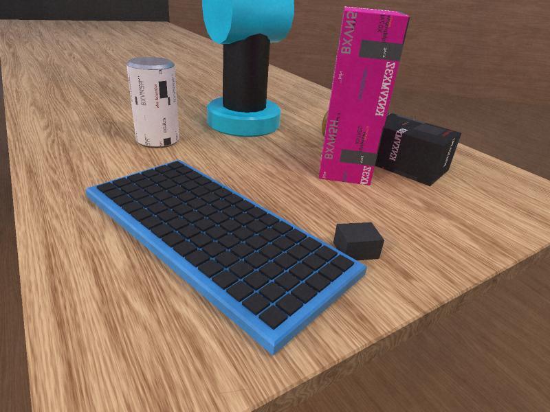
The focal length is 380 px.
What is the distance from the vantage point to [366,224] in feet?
1.31

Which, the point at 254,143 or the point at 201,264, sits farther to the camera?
the point at 254,143

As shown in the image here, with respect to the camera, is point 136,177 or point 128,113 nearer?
point 136,177

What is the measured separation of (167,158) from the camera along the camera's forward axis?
0.55 m

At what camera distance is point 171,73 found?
53.8 centimetres

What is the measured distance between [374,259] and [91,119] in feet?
1.78

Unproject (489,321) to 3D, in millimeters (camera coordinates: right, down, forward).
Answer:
(666, 357, 1169)

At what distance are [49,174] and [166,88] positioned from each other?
7.60 inches

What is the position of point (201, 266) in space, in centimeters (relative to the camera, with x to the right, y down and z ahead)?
(-6.5, 5.3, 33.4)

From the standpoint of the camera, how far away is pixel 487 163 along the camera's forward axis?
62.9 cm

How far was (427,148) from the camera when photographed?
521 mm

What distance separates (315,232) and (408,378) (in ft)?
2.49

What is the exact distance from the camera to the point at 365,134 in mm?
490

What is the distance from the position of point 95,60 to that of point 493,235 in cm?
105.5

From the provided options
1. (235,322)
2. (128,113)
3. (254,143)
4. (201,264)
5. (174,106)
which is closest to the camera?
(235,322)

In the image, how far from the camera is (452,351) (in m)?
1.06

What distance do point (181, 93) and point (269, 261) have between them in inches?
23.84

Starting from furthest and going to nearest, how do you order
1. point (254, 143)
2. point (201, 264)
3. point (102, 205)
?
point (254, 143)
point (102, 205)
point (201, 264)

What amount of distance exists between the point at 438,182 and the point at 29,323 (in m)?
0.52

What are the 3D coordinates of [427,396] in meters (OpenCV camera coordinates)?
(0.379, 0.474, 0.938)

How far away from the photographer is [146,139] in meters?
0.57

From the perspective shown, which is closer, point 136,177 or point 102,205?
point 102,205

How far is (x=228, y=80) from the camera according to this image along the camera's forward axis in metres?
0.63
